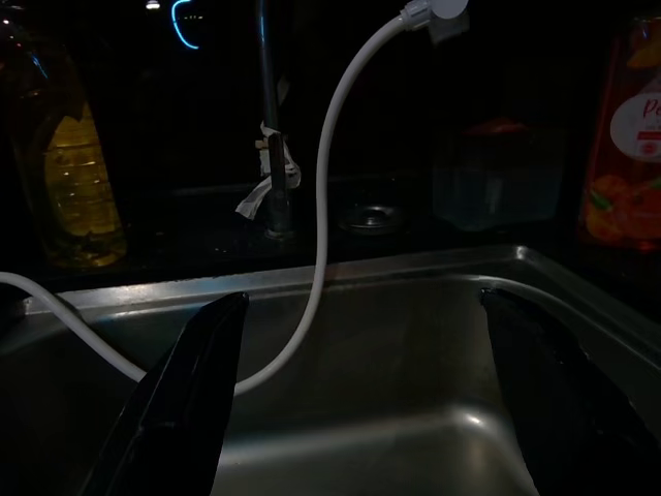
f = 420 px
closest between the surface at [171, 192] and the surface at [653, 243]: surface at [653, 243]
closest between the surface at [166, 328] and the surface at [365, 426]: surface at [166, 328]
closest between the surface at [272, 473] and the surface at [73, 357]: surface at [73, 357]
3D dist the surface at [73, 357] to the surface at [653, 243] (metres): 0.554
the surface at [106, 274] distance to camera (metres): 0.416
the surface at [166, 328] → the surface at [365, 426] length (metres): 0.246
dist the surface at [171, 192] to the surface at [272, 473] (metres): 0.324
